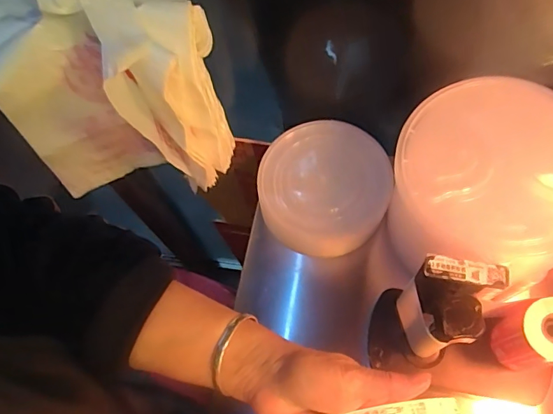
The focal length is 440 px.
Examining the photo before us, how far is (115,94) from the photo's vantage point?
0.440 meters

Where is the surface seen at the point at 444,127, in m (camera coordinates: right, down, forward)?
(0.182, -0.084, 0.476)

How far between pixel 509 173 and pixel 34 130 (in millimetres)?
502

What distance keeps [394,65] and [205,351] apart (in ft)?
1.705

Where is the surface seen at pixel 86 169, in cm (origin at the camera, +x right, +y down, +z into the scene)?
(-23.3, -4.2, 58.0)

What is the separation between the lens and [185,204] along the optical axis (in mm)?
1032

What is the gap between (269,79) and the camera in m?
0.685

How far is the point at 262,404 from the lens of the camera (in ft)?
0.948

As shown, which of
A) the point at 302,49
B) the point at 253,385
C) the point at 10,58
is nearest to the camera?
the point at 253,385

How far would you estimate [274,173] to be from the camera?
585 mm

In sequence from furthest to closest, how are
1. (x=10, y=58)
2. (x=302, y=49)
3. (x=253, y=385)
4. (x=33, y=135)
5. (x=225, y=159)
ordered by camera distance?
(x=302, y=49) → (x=225, y=159) → (x=33, y=135) → (x=10, y=58) → (x=253, y=385)

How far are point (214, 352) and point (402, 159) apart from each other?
0.285 meters

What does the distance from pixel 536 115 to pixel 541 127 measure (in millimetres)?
15

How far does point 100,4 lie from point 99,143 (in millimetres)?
173

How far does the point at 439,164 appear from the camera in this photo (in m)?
0.452

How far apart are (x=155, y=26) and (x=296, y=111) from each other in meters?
0.310

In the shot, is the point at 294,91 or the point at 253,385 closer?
the point at 253,385

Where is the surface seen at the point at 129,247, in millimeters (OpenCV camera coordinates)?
(-103, 30, 321)

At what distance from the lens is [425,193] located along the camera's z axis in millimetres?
437

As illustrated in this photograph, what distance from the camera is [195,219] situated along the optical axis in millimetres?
1054

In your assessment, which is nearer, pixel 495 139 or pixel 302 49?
pixel 495 139

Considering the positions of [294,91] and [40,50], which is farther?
[294,91]

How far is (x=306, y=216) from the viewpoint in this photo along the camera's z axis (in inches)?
22.40
